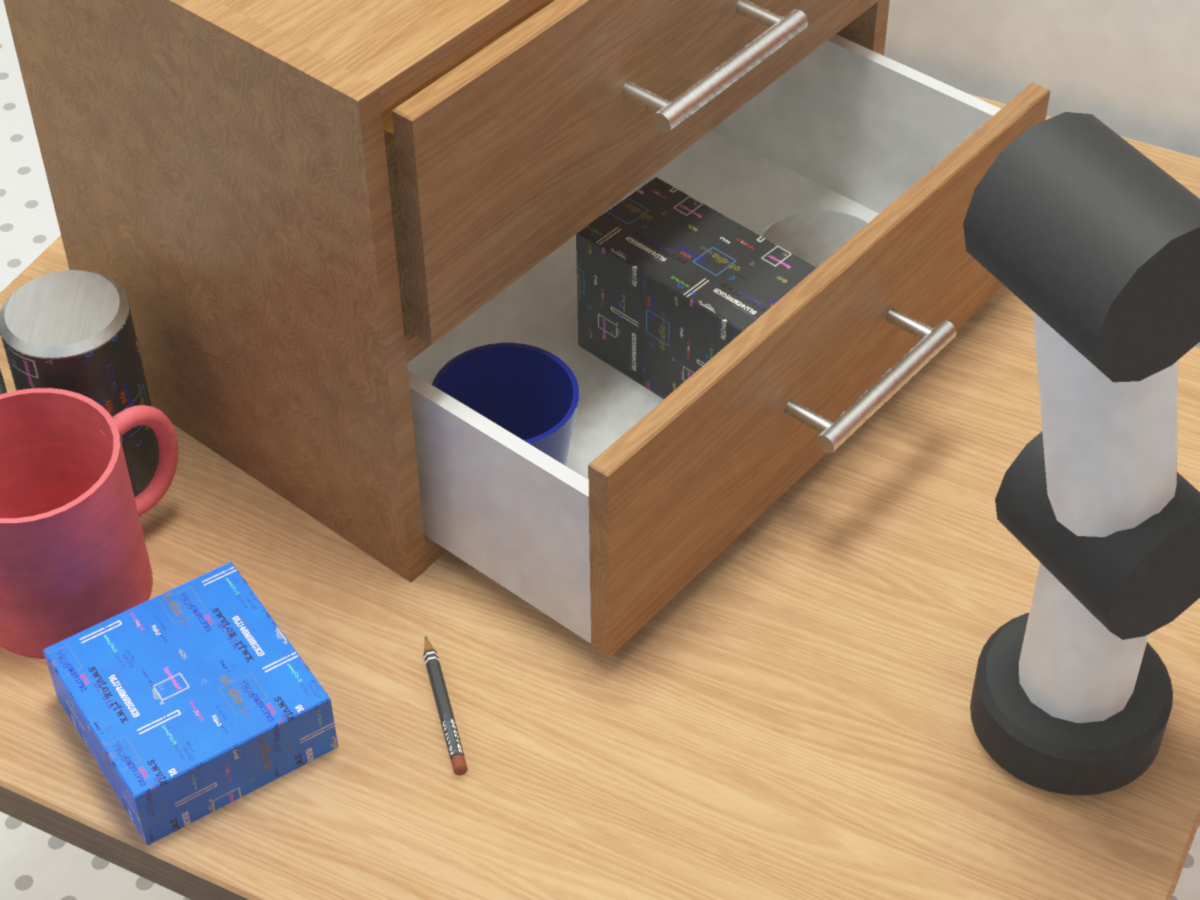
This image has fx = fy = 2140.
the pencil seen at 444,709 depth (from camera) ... 1055 mm
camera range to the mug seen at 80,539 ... 1038 mm
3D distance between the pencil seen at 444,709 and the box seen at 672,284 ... 256 mm
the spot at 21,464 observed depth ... 1107 mm
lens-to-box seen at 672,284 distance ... 1131 mm
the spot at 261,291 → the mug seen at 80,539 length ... 149 mm
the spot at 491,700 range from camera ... 1067 mm
